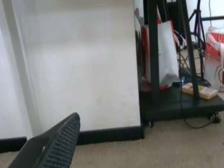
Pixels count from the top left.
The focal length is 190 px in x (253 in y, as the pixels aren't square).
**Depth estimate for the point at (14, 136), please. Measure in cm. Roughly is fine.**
92 cm

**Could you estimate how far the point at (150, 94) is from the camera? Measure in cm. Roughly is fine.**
107 cm

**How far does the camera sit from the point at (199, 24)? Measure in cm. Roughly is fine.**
149 cm

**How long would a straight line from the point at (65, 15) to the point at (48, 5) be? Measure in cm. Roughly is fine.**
7 cm

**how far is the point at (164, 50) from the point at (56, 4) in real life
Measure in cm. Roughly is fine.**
53 cm

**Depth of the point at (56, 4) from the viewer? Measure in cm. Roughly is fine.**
78 cm

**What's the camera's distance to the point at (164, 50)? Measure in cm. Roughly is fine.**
98 cm

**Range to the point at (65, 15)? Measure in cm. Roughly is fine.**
78 cm

